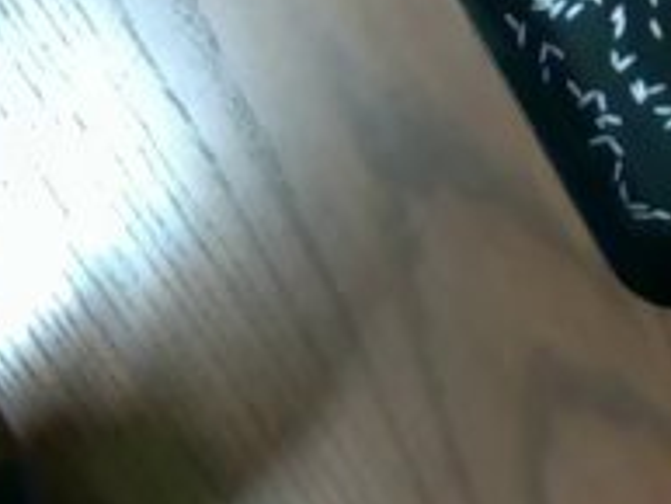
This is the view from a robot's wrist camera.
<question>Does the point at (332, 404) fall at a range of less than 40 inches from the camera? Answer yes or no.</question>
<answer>Yes.</answer>
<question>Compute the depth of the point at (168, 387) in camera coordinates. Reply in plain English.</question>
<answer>The depth is 14.8 inches.</answer>
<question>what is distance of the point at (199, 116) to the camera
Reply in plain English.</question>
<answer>Estimated at 13.7 inches.</answer>
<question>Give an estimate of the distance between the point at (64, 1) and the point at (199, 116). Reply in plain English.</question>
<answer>Around 2.0 inches.</answer>
